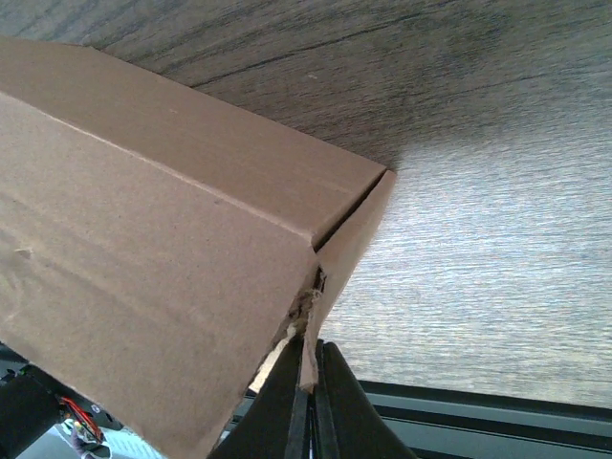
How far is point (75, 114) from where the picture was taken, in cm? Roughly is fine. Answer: Close to 11 centimetres.
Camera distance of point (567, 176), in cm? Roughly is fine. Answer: The camera is 14 centimetres from point (567, 176).
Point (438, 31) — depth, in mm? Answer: Point (438, 31) sits about 134 millimetres away.
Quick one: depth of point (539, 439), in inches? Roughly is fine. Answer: 7 inches or so.
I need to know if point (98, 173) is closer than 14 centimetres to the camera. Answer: yes
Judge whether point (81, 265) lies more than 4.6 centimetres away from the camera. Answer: yes
